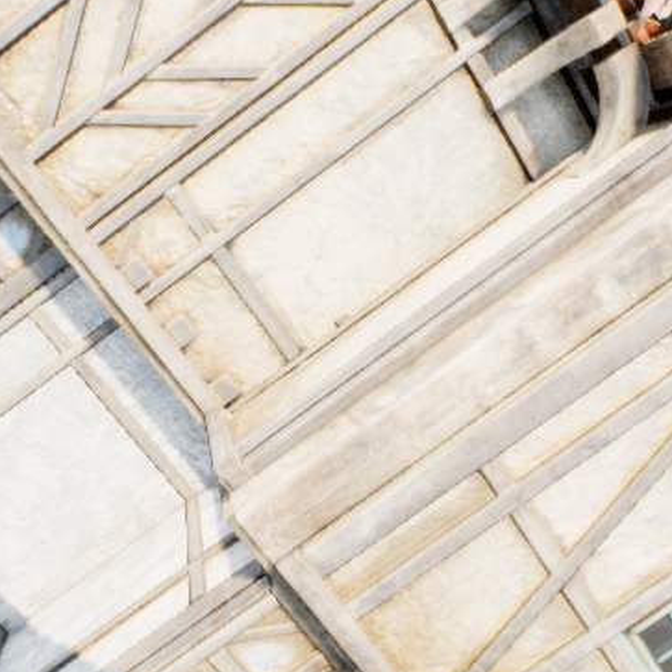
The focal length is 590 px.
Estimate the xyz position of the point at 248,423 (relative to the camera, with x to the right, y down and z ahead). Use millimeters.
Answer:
(-482, 472, 3127)

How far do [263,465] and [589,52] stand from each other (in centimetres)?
287

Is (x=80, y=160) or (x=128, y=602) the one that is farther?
(x=128, y=602)

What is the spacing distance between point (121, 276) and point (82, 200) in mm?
471

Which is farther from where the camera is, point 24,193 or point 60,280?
point 60,280

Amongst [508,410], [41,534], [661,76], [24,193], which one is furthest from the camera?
[41,534]

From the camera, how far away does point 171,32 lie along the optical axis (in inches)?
125

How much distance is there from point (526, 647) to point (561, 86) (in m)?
3.09

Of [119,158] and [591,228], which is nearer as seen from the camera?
[591,228]

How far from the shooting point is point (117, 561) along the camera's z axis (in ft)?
13.3

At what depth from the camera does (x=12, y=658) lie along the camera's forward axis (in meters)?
3.66

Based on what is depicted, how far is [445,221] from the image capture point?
3.77 m

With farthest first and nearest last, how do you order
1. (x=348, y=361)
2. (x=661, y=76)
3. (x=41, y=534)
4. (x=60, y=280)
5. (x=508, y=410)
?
(x=41, y=534), (x=60, y=280), (x=661, y=76), (x=348, y=361), (x=508, y=410)

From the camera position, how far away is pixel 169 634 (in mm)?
2857

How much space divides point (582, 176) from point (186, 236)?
6.99ft

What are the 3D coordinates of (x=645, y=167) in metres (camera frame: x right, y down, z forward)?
(1.35, -0.74, 3.00)

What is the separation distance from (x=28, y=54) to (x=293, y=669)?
348 cm

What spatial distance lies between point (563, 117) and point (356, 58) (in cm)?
130

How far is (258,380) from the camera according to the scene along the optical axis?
3.62 metres

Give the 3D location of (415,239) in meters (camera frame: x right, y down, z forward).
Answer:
(0.44, -0.57, 3.74)

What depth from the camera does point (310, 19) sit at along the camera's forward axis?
3364 millimetres

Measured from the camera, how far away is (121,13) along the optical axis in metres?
3.09

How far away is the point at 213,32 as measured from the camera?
3234 mm
